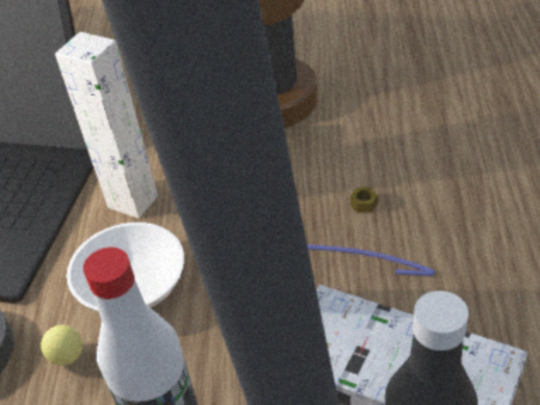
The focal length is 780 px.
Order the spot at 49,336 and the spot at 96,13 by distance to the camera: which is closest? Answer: the spot at 49,336
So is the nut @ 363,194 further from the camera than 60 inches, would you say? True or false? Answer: false
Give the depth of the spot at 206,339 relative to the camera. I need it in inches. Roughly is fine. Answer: about 29 inches
